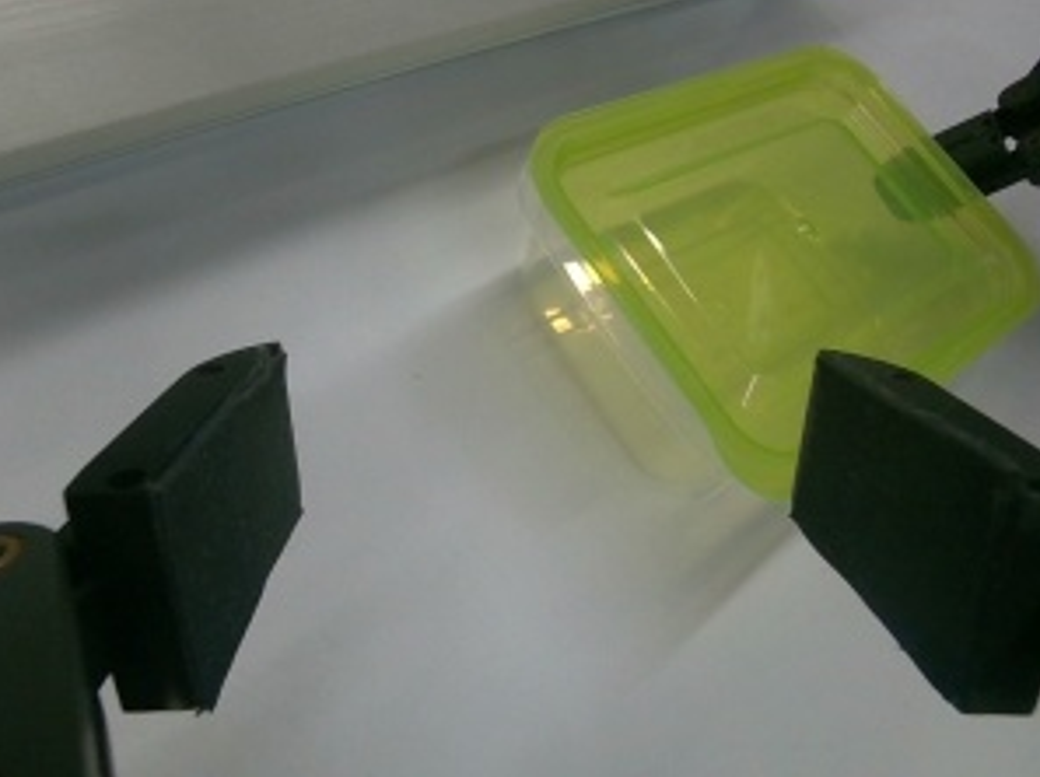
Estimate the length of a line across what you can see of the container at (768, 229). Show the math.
Real size: about 13.3 cm
Opposite edges: (583, 370), (922, 127)
Size in pixels = sqrt((922 - 583)^2 + (370 - 127)^2) = 417 px
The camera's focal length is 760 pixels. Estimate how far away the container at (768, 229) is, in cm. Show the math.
Distance = focal length * real size / size in pixels = 760 * 13.3 / 417 = 24.2 cm
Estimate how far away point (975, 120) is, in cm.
25.5
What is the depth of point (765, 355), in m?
0.212
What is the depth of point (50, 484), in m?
0.166
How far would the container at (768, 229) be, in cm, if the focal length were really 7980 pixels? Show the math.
Distance = focal length * real size / size in pixels = 7980 * 13.3 / 417 = 254.5 cm
